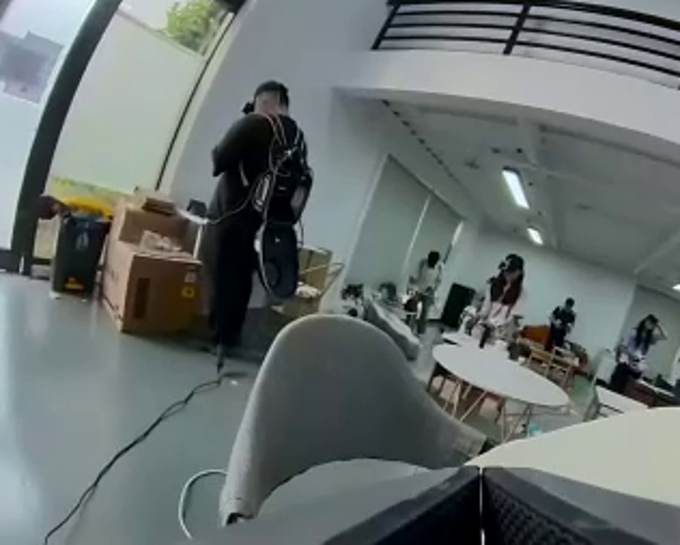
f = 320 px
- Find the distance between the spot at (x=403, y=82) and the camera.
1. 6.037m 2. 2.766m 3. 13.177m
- 2.
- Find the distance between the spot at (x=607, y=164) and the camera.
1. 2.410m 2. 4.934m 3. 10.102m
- 1.
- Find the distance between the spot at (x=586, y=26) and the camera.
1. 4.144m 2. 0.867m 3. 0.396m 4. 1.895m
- 4.
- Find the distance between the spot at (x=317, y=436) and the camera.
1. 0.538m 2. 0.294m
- 1.
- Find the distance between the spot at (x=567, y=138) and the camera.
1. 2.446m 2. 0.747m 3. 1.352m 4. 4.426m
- 1.
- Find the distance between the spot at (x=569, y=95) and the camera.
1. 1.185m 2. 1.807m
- 2.
